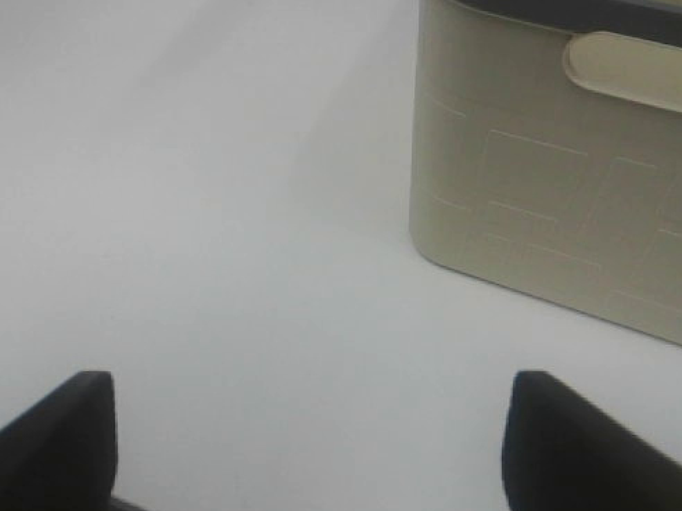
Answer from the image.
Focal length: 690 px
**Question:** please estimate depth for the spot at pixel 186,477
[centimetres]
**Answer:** 34.2 centimetres

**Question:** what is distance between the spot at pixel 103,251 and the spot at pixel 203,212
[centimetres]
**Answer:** 6.7 centimetres

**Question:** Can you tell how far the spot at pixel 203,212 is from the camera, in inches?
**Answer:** 17.7 inches

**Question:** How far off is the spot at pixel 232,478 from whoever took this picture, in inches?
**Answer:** 13.5 inches

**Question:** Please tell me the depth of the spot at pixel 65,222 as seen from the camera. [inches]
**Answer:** 17.4 inches

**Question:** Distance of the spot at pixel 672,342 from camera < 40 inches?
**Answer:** yes

